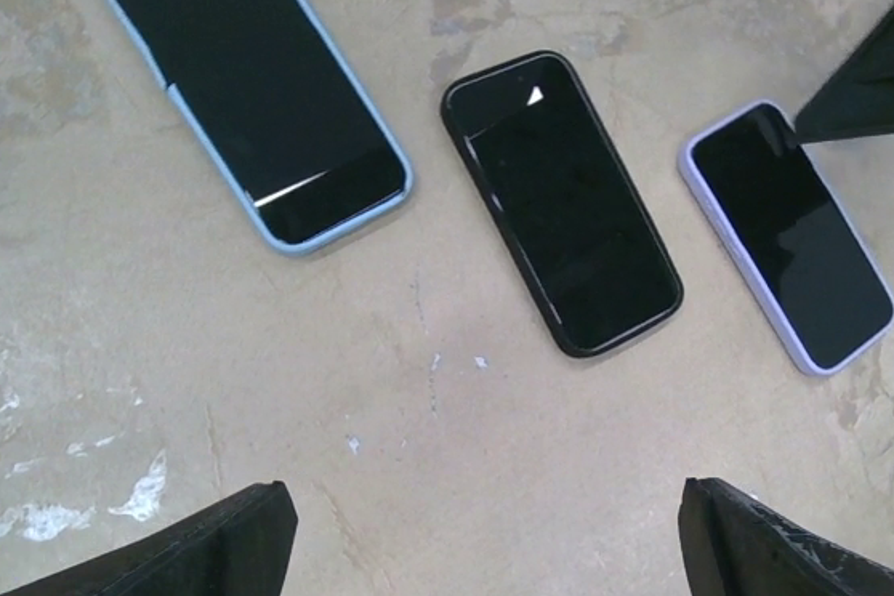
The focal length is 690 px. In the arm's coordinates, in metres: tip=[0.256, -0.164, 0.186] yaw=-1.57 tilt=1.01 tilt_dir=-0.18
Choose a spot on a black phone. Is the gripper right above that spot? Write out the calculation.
Black phone: at (561, 178)
Going straight down, the gripper lands at: (399, 491)
Gap right in the image ~ 0.074 m
Gap up in the image ~ 0.155 m
Image right, in the arm's axes = (cos(yaw), sin(yaw)) = (cos(-1.57), sin(-1.57)) = (0.001, -1.000)
Image up, in the arm's axes = (-sin(yaw), cos(yaw)) = (1.000, 0.001)
Move = gap right * image right + gap up * image up = 0.074 * (0.001, -1.000) + 0.155 * (1.000, 0.001) = (0.155, -0.074) m
Target = tip + move = (0.256, -0.164) + (0.155, -0.074) = (0.411, -0.238) m
Length of the move = sqrt(0.155**2 + (-0.074)**2) = 0.172 m
Lined up (within 0.02 m)? 0.172 >= 0.02, so no
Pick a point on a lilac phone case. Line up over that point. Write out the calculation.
Lilac phone case: at (789, 236)
Going straight down, the gripper lands at: (399, 491)
Gap right in the image ~ 0.208 m
Gap up in the image ~ 0.140 m
Image right, in the arm's axes = (cos(yaw), sin(yaw)) = (cos(-1.57), sin(-1.57)) = (0.001, -1.000)
Image up, in the arm's axes = (-sin(yaw), cos(yaw)) = (1.000, 0.001)
Move = gap right * image right + gap up * image up = 0.208 * (0.001, -1.000) + 0.140 * (1.000, 0.001) = (0.140, -0.208) m
Target = tip + move = (0.256, -0.164) + (0.140, -0.208) = (0.396, -0.372) m
Length of the move = sqrt(0.140**2 + (-0.208)**2) = 0.251 m
Lined up to begin with (within 0.02 m)? 0.251 >= 0.02, so no
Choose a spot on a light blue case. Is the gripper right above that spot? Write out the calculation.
Light blue case: at (260, 109)
Going straight down, the gripper lands at: (399, 491)
Gap right in the image ~ -0.070 m
Gap up in the image ~ 0.167 m
Image right, in the arm's axes = (cos(yaw), sin(yaw)) = (cos(-1.57), sin(-1.57)) = (0.001, -1.000)
Image up, in the arm's axes = (-sin(yaw), cos(yaw)) = (1.000, 0.001)
Move = gap right * image right + gap up * image up = -0.070 * (0.001, -1.000) + 0.167 * (1.000, 0.001) = (0.167, 0.070) m
Target = tip + move = (0.256, -0.164) + (0.167, 0.070) = (0.423, -0.094) m
Length of the move = sqrt(0.167**2 + 0.070**2) = 0.181 m
Lined up (within 0.02 m)? 0.181 >= 0.02, so no
